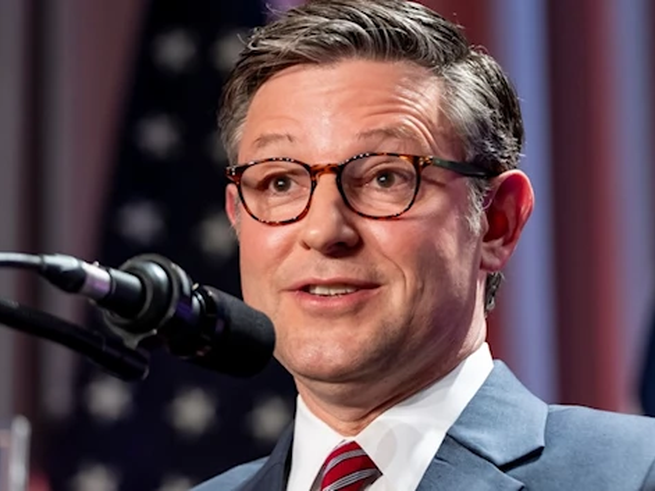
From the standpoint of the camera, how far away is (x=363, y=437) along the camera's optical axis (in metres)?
3.59

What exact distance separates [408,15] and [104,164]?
7.99 ft

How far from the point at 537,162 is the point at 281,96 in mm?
2244

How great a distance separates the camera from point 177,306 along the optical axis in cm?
204

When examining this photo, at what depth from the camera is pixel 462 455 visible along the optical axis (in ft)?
11.5

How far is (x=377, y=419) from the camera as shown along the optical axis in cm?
362

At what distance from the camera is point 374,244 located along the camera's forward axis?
137 inches

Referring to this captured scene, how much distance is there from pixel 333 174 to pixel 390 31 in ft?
1.23

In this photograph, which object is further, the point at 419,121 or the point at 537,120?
the point at 537,120

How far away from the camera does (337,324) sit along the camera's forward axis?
3469 millimetres

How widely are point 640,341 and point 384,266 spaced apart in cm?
231

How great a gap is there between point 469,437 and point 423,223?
1.05 ft

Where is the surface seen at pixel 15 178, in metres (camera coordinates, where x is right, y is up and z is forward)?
(-0.81, 0.17, 6.36)

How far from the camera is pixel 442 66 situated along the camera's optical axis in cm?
387

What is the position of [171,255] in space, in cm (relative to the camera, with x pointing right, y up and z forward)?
(-39, -2, 615)

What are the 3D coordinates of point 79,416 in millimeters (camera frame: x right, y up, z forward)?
(-613, -423, 6024)

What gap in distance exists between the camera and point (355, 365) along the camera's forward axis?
3480mm

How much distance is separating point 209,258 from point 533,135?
877 millimetres

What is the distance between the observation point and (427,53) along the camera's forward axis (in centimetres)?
385

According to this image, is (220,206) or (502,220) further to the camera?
(220,206)

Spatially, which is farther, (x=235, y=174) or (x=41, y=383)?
(x=41, y=383)
